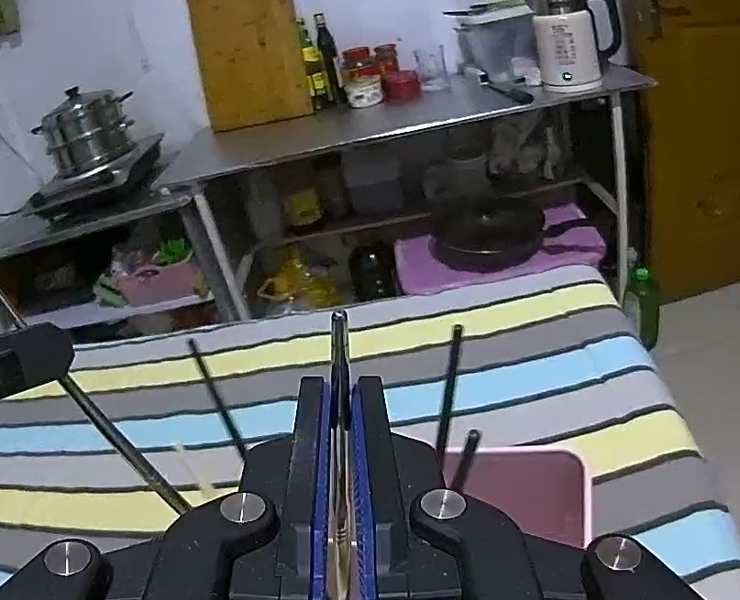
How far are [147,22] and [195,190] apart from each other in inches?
25.23

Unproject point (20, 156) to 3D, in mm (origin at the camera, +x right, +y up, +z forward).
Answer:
(-1137, 452, 1543)

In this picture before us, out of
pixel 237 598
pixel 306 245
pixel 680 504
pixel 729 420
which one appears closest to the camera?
pixel 237 598

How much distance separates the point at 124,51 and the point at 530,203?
1249 millimetres

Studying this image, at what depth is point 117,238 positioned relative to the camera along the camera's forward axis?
1382mm

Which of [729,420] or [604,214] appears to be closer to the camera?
[729,420]

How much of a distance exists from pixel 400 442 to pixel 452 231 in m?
1.334

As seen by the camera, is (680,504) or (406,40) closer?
(680,504)

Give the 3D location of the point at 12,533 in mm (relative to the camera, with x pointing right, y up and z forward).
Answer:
(-330, -231, 422)

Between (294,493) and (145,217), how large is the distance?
1.373 m

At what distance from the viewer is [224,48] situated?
1428 mm

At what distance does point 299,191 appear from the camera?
61.01 inches

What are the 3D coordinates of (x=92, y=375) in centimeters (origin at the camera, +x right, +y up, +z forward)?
(-33.7, -9.8, 62.8)

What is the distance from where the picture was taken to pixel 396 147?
1536mm

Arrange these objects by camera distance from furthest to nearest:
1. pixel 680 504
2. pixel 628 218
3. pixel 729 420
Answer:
pixel 628 218 → pixel 729 420 → pixel 680 504

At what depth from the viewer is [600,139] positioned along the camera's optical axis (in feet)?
4.657

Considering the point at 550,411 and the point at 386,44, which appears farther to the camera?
the point at 386,44

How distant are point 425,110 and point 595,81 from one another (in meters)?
0.406

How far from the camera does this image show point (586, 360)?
48.1 cm

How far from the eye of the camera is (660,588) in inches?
2.33

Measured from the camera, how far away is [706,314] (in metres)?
1.453

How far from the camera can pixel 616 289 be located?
139.3cm

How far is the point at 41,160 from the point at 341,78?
1.014 metres
